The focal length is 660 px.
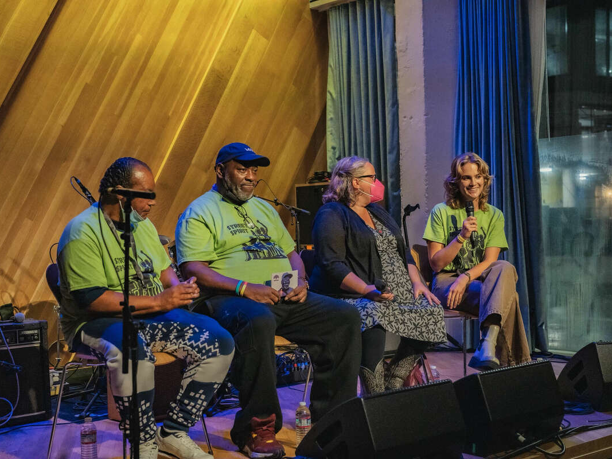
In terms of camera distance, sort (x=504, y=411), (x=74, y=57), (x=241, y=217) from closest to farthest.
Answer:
(x=504, y=411) < (x=241, y=217) < (x=74, y=57)

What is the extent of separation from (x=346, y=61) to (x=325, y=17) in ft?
1.69

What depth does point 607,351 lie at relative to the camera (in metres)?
3.09

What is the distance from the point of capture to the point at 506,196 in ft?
15.8

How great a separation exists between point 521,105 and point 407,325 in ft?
8.17

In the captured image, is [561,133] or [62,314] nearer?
[62,314]

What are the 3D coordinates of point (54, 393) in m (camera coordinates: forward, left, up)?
(3.91, 1.49, -0.98)

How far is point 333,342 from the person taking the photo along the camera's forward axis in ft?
9.58

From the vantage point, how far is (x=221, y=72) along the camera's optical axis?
16.6ft

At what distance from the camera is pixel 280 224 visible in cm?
327

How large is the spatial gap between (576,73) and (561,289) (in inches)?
63.4

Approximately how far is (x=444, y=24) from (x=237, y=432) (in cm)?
366

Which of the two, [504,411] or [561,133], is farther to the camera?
[561,133]

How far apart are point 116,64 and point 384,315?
2675 millimetres

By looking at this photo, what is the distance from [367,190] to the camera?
3436mm

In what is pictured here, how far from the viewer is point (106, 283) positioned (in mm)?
2581

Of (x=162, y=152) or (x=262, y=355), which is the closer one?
(x=262, y=355)

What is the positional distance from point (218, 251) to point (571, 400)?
6.33ft

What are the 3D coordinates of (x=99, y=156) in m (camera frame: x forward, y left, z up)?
(4.51, 1.42, 0.50)

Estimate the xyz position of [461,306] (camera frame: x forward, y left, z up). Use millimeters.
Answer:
(3667, -868, -431)

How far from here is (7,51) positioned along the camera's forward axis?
386 centimetres

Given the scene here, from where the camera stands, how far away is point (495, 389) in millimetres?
2526

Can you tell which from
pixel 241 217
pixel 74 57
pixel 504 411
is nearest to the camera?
pixel 504 411
